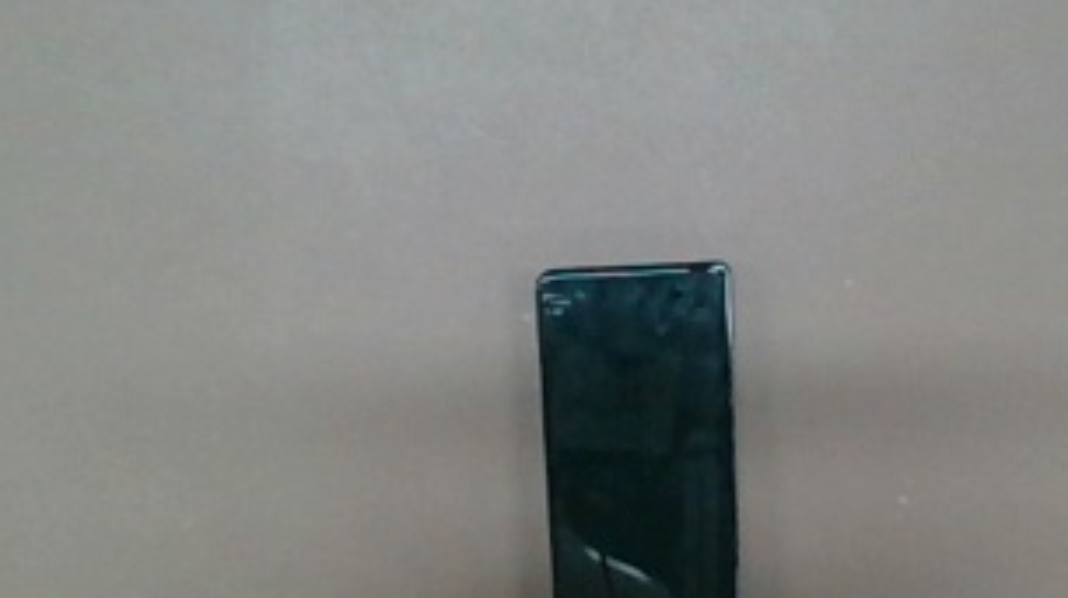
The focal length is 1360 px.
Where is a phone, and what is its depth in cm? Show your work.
Pixel: (639, 403)
Endpoints: (548, 471), (734, 465)
Apparent size = √((734 − 548)² + (471 − 465)²) = 186 px
Real size ≈ 7.1 cm
Distance from the camera = focal length × real size / apparent size = 1360 × 7.1 / 186 = 51.9 cm
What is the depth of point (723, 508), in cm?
52.2
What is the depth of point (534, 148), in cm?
49.9
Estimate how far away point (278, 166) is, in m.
0.499
